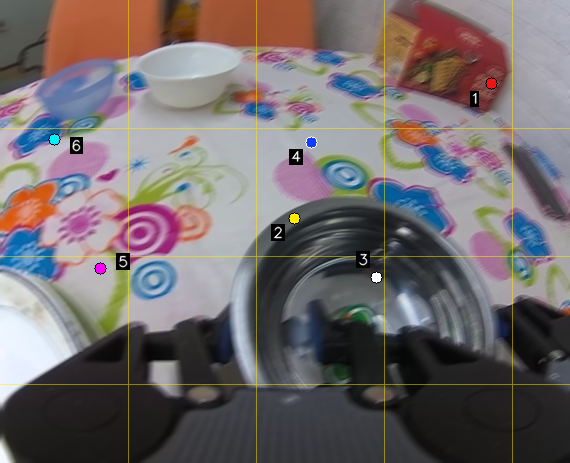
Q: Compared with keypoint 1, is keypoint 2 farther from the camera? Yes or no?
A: No
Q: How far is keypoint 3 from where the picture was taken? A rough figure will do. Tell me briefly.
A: Estimated at 18 centimeters.
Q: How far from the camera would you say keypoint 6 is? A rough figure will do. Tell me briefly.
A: That's 24 centimeters.
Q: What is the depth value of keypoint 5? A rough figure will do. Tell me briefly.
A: Its depth is about 17 centimeters.
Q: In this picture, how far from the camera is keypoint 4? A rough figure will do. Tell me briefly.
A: It's about 29 centimeters away.
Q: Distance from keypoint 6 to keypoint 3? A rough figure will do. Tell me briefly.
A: Somewhere around 33 centimeters.
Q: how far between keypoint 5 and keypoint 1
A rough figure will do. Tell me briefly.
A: 65 centimeters
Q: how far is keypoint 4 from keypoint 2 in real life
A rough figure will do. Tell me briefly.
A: Straight line: 16 centimeters.
